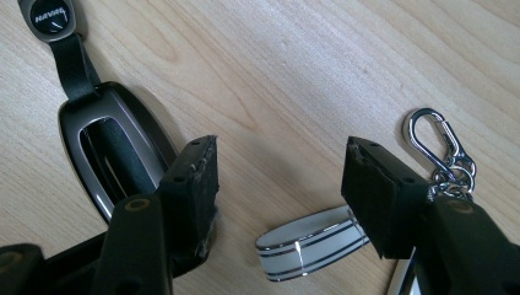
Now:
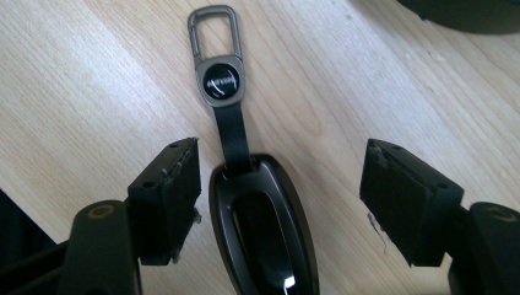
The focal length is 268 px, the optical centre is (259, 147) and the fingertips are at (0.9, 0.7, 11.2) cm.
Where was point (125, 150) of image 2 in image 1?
out of view
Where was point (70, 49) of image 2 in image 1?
out of view
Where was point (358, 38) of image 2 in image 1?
out of view
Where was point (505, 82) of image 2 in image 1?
out of view
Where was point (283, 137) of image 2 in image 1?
[137, 67]
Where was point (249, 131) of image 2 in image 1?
[97, 63]
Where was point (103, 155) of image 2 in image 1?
out of view
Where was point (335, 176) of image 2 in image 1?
[201, 99]
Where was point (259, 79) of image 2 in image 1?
[101, 13]
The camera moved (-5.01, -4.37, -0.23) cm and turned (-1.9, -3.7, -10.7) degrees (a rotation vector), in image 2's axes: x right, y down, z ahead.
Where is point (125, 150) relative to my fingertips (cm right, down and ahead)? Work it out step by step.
Match in image 1: out of view, so can't triangulate
Depth: about 12.6 cm
Right of the camera = (x - centre x) * depth / focal length = (125 - 259) * 12.6 / 268 = -6.3 cm
Down from the camera = (y - centre y) * depth / focal length = (150 - 147) * 12.6 / 268 = 0.1 cm
Offset = (right, down, depth) - fingertips = (-6.3, 0.1, 12.6) - (0.9, 0.7, 11.2) = (-7.2, -0.6, 1.4) cm
Between the fingers? no
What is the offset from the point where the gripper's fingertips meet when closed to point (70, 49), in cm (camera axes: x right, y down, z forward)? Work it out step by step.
Match in image 1: out of view, so can't triangulate
Depth: about 11.9 cm
Right of the camera = (x - centre x) * depth / focal length = (70 - 259) * 11.9 / 268 = -8.4 cm
Down from the camera = (y - centre y) * depth / focal length = (49 - 147) * 11.9 / 268 = -4.4 cm
Offset = (right, down, depth) - fingertips = (-8.4, -4.4, 11.9) - (0.9, 0.7, 11.2) = (-9.3, -5.1, 0.7) cm
Between the fingers? no
